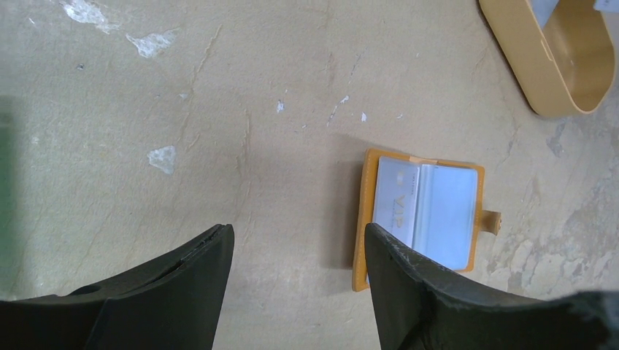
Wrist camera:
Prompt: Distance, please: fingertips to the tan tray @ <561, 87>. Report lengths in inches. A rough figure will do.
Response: 12 in.

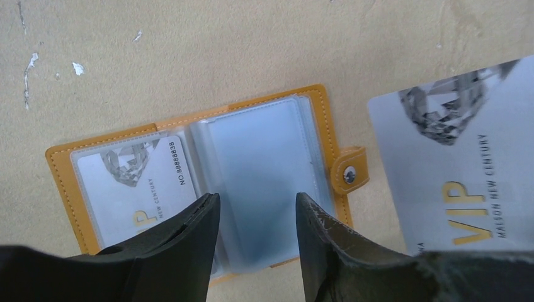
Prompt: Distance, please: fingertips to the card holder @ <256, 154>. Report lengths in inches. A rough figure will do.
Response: 1 in.

